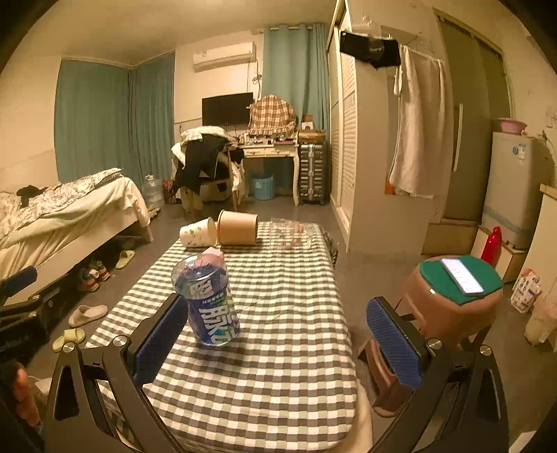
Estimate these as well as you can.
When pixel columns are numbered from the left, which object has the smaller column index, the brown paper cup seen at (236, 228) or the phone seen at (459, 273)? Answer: the brown paper cup
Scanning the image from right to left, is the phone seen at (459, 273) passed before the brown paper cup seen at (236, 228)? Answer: yes
